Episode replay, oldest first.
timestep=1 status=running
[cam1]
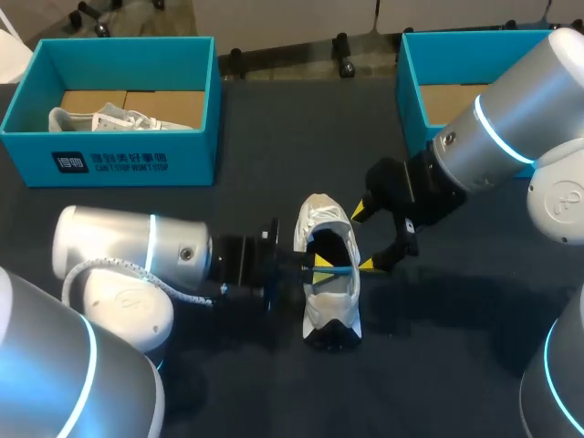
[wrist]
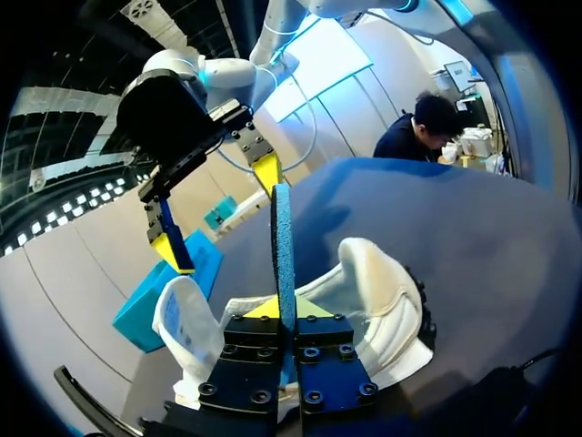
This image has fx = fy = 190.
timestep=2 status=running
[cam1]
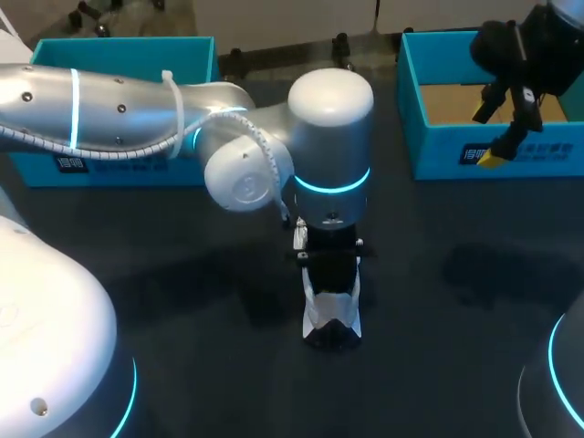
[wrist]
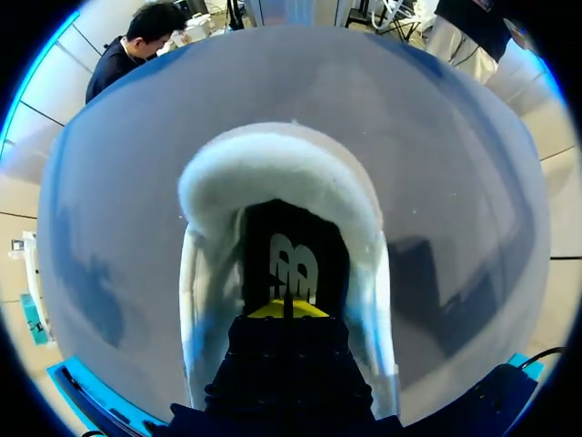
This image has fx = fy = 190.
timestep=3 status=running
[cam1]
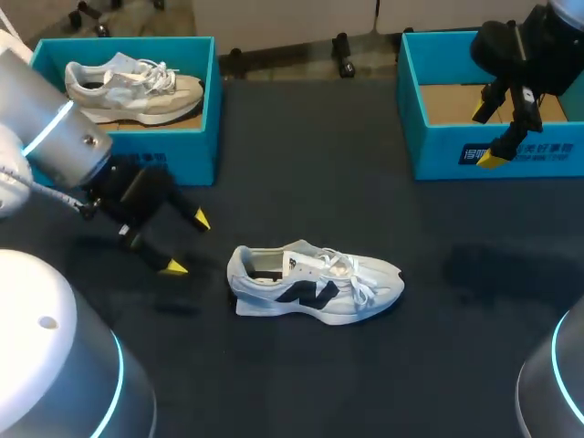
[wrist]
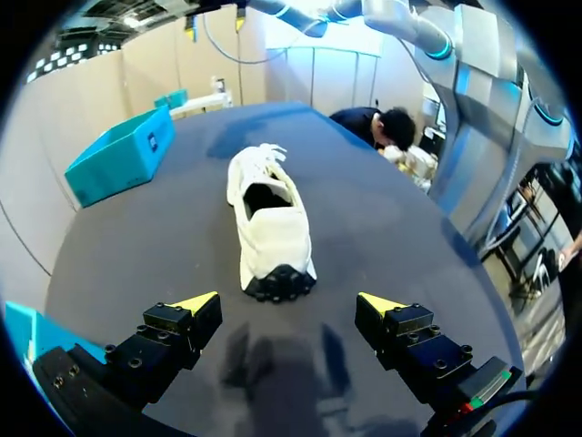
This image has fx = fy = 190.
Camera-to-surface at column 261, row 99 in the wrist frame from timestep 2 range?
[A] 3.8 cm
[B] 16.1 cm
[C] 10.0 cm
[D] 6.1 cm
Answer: B
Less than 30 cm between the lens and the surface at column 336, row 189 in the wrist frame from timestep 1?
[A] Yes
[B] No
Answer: B
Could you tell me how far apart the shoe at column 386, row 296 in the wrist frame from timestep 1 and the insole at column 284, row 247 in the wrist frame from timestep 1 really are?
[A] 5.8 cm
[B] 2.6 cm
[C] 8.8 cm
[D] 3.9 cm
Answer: A
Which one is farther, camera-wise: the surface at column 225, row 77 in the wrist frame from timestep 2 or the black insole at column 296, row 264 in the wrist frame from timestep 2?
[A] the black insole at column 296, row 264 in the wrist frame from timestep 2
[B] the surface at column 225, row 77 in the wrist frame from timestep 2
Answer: B
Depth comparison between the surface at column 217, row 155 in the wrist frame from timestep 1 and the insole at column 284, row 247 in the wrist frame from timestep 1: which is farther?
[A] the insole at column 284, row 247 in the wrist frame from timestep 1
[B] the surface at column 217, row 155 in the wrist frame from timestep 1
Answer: B
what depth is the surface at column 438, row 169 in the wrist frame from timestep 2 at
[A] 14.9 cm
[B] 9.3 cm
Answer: A
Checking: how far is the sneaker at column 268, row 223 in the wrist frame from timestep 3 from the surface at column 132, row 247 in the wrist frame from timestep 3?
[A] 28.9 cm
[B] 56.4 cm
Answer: A
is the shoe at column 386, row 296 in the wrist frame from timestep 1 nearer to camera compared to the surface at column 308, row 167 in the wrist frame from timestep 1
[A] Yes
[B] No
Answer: A
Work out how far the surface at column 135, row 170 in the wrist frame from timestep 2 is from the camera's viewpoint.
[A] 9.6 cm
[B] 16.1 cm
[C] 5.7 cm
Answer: B
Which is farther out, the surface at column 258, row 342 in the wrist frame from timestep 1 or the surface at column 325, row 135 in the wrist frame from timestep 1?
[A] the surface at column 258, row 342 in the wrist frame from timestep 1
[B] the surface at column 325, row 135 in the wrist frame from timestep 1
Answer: B
